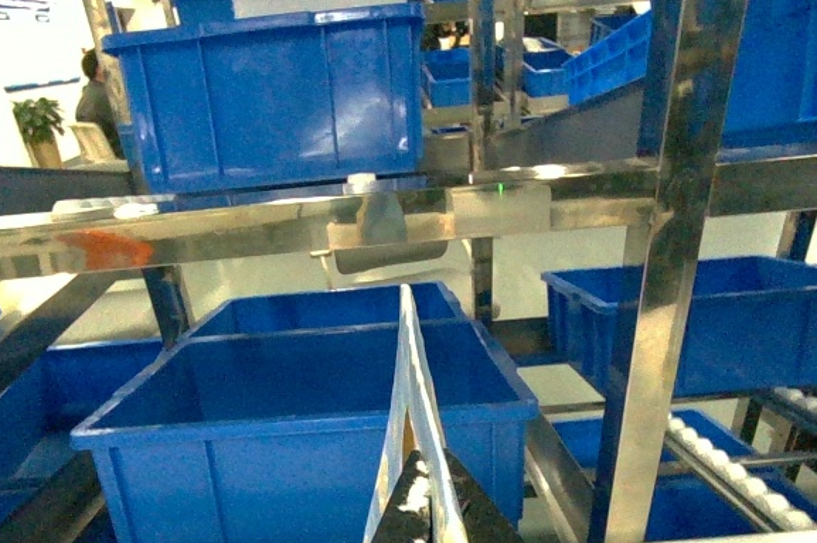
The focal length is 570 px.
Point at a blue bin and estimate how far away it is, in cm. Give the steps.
Pixel: (299, 96)
Edges: (131, 114), (416, 86)
Size in pixels = √((416 - 131)² + (114 - 86)²) = 286 px
Real size ≈ 31.8 cm
Depth = focal length · real size / size in pixels = 570 · 31.8 / 286 = 63.4 cm
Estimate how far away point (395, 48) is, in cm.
61.4
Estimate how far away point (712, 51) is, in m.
0.339
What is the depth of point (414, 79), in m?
0.629
